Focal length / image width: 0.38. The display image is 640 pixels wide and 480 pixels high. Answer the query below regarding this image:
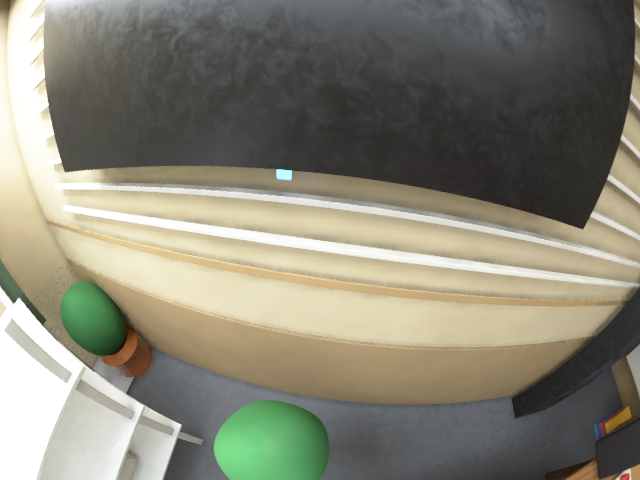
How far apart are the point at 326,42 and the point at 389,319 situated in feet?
2.75

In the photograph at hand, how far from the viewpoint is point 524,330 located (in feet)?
2.61

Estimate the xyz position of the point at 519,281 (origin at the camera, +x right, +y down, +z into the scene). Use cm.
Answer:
(68.6, 14.3, 63.1)

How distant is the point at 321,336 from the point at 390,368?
43.0cm

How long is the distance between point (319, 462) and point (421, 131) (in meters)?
0.76

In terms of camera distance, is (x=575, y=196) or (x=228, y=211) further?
(x=228, y=211)

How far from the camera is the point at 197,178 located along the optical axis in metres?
0.59

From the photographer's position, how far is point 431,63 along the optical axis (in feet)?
0.85

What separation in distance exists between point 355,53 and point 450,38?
14.6cm

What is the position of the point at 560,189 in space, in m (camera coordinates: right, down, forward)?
(0.489, -0.103, 0.314)

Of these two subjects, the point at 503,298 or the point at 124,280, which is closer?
the point at 503,298

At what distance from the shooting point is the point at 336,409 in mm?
1463

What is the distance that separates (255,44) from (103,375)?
99.91 inches

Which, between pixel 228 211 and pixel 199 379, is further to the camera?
pixel 199 379

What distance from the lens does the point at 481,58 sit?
9.16 inches

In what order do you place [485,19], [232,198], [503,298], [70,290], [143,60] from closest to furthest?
[485,19], [143,60], [232,198], [503,298], [70,290]

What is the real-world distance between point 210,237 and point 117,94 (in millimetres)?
503

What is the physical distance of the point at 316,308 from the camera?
33.30 inches

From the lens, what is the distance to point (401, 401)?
1.42 m

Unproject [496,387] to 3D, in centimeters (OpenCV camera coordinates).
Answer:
(129.8, 108.5, 122.0)

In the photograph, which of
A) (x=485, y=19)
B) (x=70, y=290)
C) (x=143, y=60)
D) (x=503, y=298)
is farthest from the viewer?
(x=70, y=290)

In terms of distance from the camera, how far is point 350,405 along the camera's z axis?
1489mm

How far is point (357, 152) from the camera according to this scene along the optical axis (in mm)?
368
